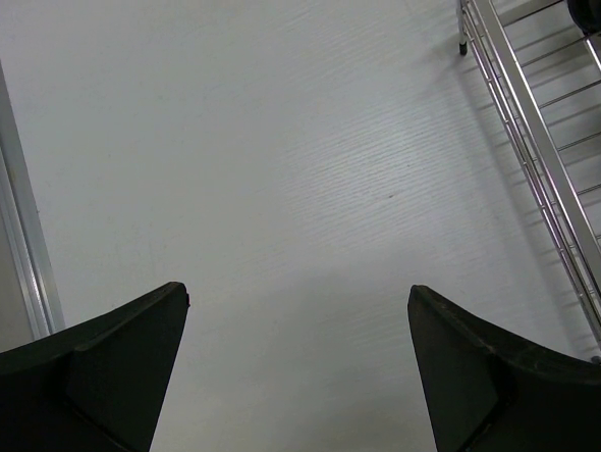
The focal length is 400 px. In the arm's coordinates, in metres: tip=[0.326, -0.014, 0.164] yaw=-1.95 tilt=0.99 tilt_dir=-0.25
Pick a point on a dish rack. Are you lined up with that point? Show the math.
Dish rack: pixel (600, 290)
Spot straight below the gripper: (344, 290)
Error right in the image ≈ 0.127 m
Error up in the image ≈ 0.001 m
Image right, in the arm's axes = (cos(yaw), sin(yaw)) = (cos(-1.95), sin(-1.95)) = (-0.370, -0.929)
Image up, in the arm's axes = (-sin(yaw), cos(yaw)) = (0.929, -0.370)
Move = error right * image right + error up * image up = 0.127 * (-0.370, -0.929) + 0.001 * (0.929, -0.370) = (-0.046, -0.118) m
Goal = tip + move = (0.326, -0.014) + (-0.046, -0.118) = (0.280, -0.132) m
Length of the move = sqrt((-0.046)^2 + (-0.118)^2) = 0.127 m
Lined up (within 0.02 m)? 0.127 >= 0.02, so no
